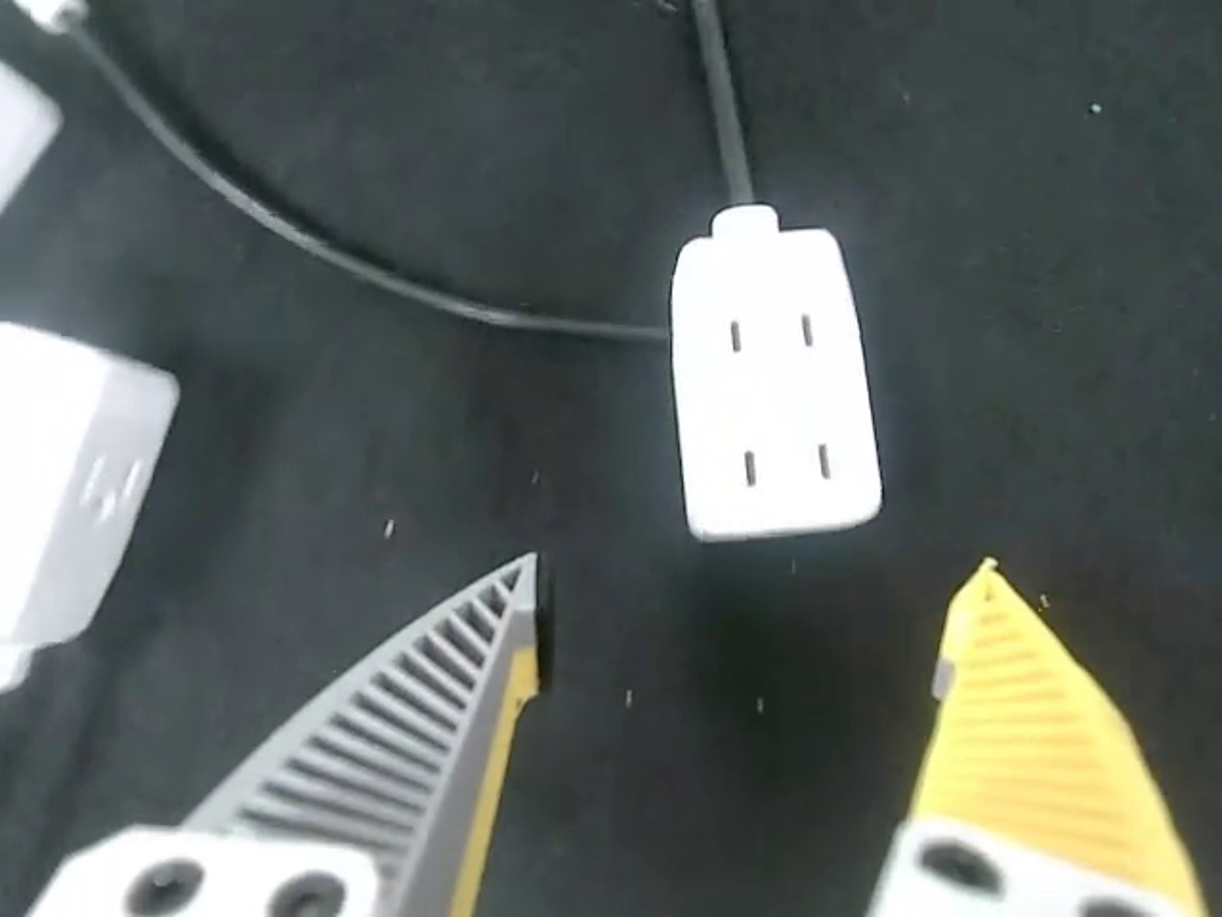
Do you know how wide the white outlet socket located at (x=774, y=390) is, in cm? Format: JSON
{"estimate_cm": 3.1}
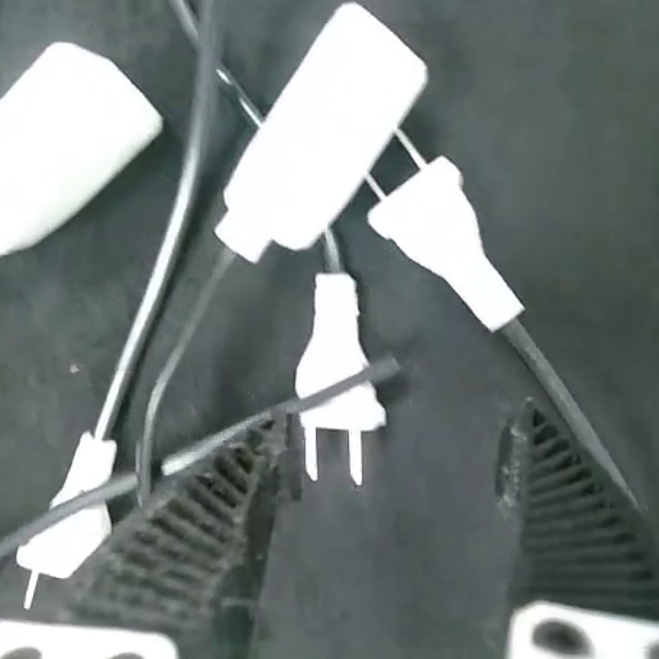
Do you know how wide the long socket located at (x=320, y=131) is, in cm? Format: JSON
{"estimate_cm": 2.5}
